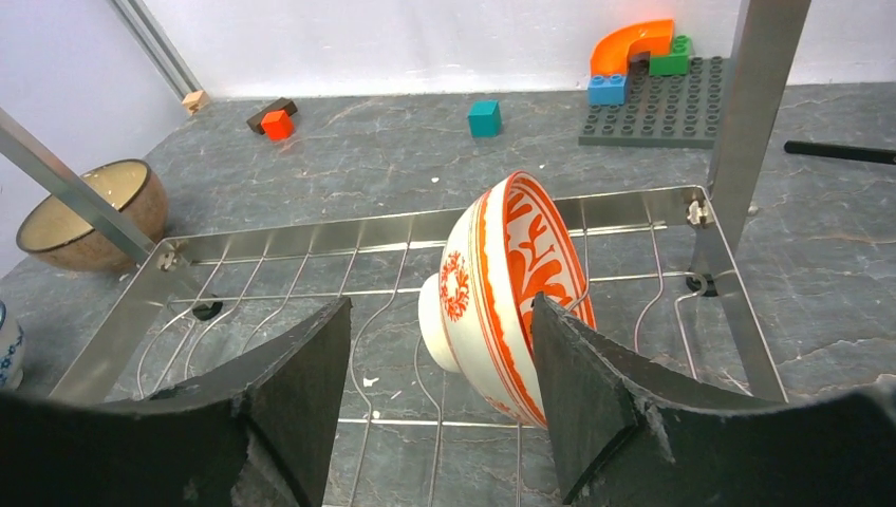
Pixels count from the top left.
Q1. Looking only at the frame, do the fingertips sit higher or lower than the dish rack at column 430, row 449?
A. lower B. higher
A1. B.

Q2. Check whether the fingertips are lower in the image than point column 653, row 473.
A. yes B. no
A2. B.

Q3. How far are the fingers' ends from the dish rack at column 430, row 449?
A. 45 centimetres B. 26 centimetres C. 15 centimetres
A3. C.

